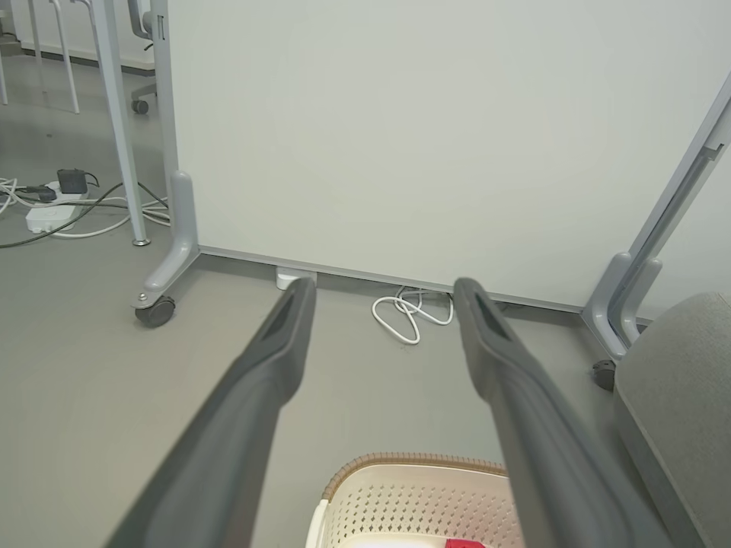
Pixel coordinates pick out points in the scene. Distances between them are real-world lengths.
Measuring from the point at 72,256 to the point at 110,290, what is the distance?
17.2 centimetres

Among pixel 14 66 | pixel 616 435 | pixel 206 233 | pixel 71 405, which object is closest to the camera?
pixel 71 405

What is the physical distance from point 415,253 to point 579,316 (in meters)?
0.520

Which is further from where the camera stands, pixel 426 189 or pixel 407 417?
pixel 426 189

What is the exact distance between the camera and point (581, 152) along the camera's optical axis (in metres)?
0.675

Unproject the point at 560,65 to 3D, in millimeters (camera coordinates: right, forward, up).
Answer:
(333, 597, 360)

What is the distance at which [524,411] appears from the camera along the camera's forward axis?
64 mm

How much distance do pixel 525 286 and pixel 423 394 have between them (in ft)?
1.205

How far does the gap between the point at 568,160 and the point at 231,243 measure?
731 mm

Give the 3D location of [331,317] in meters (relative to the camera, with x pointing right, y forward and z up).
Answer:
(-0.074, 0.841, -0.097)

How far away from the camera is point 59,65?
7.926 feet

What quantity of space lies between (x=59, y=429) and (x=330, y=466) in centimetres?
39.9

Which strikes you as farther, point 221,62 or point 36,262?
point 36,262

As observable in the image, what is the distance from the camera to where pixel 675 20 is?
0.540 m

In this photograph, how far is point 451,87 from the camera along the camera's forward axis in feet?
2.085

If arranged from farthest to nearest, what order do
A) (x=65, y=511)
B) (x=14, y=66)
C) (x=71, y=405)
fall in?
(x=14, y=66) → (x=71, y=405) → (x=65, y=511)

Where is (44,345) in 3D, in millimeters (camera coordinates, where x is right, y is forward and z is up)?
(-561, 682, -125)

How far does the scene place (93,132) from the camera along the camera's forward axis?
162.3 centimetres

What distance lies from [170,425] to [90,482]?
11.2 cm

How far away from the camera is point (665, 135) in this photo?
0.641 m

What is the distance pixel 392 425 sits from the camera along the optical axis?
2.111ft

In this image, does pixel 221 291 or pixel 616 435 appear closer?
pixel 616 435

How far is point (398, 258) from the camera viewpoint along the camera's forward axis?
0.843 m
